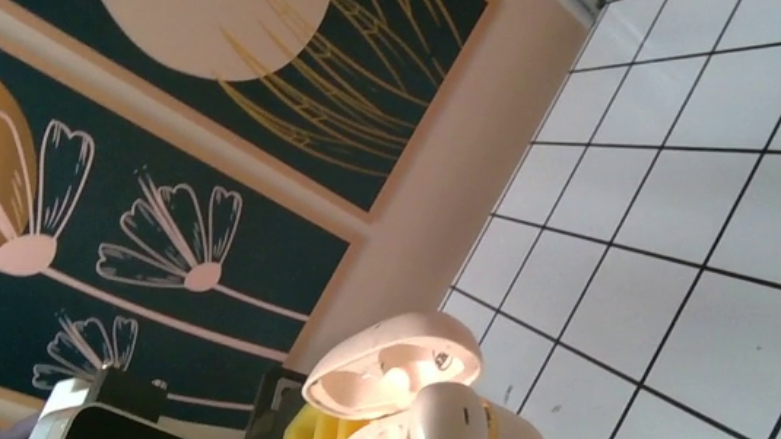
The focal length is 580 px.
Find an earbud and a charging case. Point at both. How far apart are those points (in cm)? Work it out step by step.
Earbud: pixel (447, 423), depth ≈ 11.9 cm
Charging case: pixel (370, 379), depth ≈ 14.7 cm
Difference in the image plane ≈ 1.9 cm
Depth difference = 14.7 − 11.9 = 2.8 cm
Distance = √(difference in the image plane² + depth difference²) = √(1.9² + 2.8²) = 3.4 cm
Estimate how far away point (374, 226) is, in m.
0.723
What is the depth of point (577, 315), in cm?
51.2
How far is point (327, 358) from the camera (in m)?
0.144
